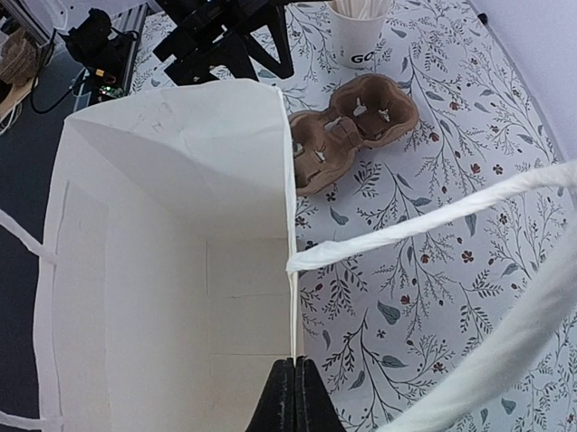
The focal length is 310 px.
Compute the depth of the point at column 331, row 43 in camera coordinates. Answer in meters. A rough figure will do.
0.46 meters
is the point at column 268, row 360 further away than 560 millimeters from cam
no
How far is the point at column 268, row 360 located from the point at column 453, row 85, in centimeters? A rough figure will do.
48 centimeters
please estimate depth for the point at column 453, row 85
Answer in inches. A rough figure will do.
16 inches
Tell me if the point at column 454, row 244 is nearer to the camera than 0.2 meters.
no
